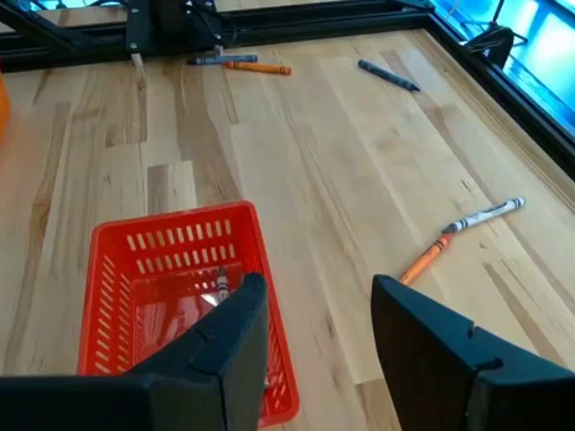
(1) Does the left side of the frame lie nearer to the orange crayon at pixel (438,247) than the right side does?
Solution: no
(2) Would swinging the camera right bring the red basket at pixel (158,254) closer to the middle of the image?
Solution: no
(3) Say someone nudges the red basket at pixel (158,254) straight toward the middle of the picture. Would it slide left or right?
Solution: right
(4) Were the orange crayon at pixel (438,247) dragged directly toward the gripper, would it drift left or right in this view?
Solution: left
